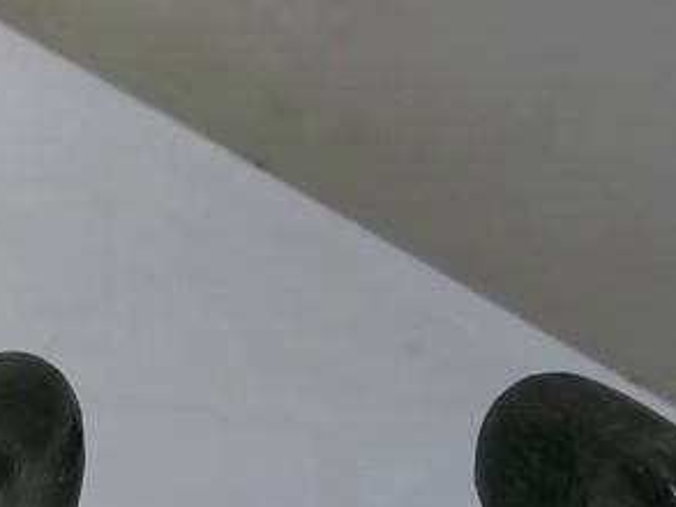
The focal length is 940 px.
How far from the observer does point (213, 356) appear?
356mm

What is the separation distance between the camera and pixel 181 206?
486mm

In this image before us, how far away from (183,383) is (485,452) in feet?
0.788

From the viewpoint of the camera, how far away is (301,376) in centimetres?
35.3

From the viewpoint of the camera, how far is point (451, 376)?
373mm

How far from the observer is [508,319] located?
1.403 feet

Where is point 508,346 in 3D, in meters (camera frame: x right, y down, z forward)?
(0.070, 0.040, 0.405)

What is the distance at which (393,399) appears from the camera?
0.351m

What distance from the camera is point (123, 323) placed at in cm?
36.6

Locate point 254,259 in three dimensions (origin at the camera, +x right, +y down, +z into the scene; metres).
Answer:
(-0.039, 0.003, 0.441)

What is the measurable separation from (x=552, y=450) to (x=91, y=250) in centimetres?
35.7

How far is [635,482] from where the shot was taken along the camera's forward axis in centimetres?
7.7

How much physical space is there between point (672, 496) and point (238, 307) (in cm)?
32.8

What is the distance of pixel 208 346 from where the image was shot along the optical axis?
0.362m

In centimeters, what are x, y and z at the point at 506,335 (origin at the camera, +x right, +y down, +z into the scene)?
(7.1, 3.6, 41.4)
